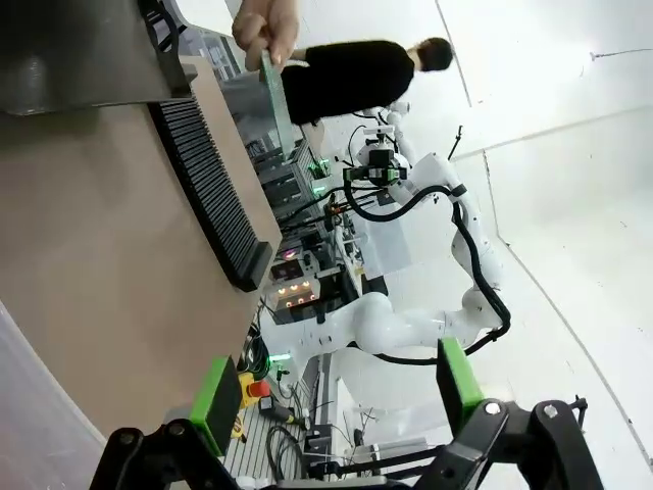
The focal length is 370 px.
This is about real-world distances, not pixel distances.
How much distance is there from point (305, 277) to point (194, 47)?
92.58 inches

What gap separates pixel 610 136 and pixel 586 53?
6.835 ft

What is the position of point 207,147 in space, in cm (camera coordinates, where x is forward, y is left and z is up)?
(73.6, 25.1, 21.8)

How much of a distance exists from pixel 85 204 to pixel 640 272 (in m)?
4.647

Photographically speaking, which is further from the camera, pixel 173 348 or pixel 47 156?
pixel 173 348

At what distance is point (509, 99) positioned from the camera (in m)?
3.914

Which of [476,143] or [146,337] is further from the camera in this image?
[476,143]

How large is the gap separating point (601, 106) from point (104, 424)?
18.486 feet

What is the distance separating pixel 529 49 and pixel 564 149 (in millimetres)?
1435

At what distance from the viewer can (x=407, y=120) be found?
4.188m

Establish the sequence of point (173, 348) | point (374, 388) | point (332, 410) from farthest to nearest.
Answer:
point (374, 388) > point (332, 410) > point (173, 348)

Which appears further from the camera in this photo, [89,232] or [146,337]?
[146,337]

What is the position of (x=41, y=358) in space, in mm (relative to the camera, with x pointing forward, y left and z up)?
(269, 274, -104)

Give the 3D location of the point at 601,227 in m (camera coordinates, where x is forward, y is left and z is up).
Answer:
(3.952, -3.660, 0.308)

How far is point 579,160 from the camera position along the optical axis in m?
4.168

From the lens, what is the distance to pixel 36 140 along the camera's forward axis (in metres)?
0.318

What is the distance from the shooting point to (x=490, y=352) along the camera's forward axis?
3245 millimetres

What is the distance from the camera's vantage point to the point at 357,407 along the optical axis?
1480 millimetres

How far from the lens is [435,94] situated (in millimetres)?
3997

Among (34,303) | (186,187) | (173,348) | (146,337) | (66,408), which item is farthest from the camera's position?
(186,187)

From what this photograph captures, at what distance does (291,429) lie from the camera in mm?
1058

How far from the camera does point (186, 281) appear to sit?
1.892ft

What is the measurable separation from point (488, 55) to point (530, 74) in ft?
1.978
